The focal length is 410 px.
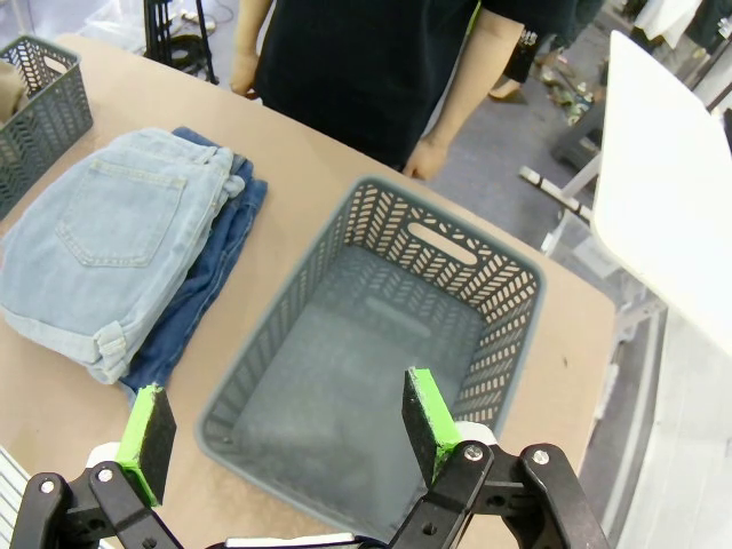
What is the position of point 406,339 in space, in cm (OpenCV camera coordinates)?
(4.6, 6.6, 47.8)

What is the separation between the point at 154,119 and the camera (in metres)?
0.55

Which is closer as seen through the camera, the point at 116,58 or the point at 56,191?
the point at 56,191

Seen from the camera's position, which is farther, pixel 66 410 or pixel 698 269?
pixel 698 269

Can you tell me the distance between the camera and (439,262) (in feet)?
1.55

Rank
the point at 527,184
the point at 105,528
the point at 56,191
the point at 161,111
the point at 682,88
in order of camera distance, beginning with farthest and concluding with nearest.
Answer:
the point at 527,184 → the point at 682,88 → the point at 161,111 → the point at 56,191 → the point at 105,528

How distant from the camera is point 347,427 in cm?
42.5

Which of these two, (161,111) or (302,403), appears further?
(161,111)

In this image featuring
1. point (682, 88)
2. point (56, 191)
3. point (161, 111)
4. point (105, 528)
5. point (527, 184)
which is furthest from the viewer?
point (527, 184)

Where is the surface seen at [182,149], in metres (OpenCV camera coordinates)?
(-0.223, -0.161, 0.447)

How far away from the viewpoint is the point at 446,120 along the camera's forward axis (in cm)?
67.4

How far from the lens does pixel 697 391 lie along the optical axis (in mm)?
1139

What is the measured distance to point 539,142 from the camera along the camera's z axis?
1.80 m

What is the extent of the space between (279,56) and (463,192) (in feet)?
3.60

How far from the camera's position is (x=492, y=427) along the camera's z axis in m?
0.33

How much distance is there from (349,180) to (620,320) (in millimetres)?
709

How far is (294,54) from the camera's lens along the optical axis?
1.935 feet

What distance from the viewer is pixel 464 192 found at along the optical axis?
1.57 metres

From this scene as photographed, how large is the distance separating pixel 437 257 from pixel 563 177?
1.59m

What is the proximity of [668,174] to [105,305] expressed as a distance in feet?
3.52

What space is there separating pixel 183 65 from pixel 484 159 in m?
1.32

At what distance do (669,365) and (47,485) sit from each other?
1870 millimetres

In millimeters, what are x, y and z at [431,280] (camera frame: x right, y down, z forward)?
(80, -2, 506)
